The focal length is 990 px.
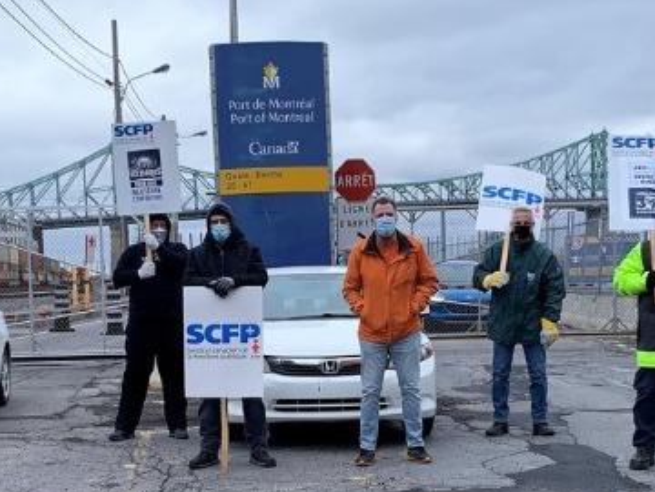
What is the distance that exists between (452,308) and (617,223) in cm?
1051

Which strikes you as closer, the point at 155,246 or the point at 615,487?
the point at 615,487

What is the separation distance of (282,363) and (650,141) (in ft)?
10.5

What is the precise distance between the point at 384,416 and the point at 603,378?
195 inches

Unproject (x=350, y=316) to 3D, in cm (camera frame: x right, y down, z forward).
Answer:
(19, 58, 814)

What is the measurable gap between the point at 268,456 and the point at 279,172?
199 inches

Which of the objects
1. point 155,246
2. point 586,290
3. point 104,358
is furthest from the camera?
point 586,290

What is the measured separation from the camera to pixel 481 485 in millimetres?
6113

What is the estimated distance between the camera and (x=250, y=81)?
11.2m

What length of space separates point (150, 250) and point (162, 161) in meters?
1.19

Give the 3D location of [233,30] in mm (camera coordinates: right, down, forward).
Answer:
(-2332, -5355, 24641)

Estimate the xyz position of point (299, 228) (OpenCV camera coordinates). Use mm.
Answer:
(-323, -197, 11290)

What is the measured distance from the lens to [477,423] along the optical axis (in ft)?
27.6

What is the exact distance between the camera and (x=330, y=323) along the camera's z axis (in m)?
7.93

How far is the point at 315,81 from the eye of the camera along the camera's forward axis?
11.3 meters

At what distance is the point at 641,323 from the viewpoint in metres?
6.63

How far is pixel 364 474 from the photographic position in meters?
6.44

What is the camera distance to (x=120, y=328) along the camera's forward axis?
52.2 feet

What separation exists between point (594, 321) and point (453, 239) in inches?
162

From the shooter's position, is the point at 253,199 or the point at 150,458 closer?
the point at 150,458

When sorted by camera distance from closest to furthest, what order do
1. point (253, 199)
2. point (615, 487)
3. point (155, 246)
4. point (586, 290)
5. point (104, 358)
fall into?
1. point (615, 487)
2. point (155, 246)
3. point (253, 199)
4. point (104, 358)
5. point (586, 290)

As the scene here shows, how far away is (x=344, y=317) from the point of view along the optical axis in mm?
8125

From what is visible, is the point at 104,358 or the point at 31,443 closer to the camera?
the point at 31,443
